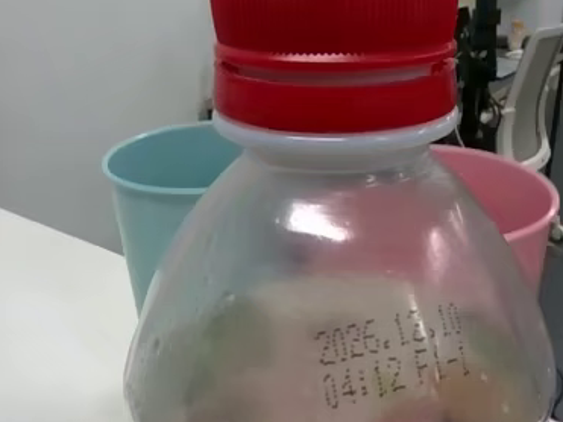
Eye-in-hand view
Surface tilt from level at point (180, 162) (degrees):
85 degrees
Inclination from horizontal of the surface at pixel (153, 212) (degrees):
85 degrees
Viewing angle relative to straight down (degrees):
66 degrees
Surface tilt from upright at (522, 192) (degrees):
12 degrees
